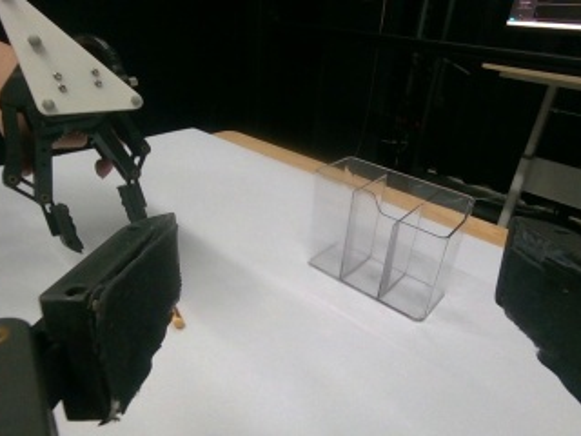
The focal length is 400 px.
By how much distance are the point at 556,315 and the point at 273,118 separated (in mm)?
1700

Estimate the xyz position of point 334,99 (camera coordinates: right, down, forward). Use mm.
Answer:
(180, -480, 1585)

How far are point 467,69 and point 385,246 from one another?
201.4cm

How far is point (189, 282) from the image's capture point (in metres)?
0.365

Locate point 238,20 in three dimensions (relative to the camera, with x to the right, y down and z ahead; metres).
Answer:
(-0.202, -0.770, 1.538)

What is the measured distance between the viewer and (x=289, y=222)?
1.568 feet

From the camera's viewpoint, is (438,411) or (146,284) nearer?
(146,284)

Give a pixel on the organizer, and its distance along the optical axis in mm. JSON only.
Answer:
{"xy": [391, 238], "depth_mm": 325}

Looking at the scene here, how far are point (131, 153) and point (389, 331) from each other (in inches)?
10.30

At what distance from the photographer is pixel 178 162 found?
2.017 feet

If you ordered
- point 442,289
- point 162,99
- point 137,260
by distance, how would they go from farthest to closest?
point 162,99 > point 442,289 > point 137,260

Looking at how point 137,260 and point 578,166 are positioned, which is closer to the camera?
point 137,260

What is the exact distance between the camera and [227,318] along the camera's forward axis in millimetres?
328

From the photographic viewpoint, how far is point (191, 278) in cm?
37.1

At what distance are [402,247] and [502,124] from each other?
202.8 cm

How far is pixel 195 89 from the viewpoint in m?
1.507

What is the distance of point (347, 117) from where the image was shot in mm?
1664

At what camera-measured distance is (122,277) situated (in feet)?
0.221
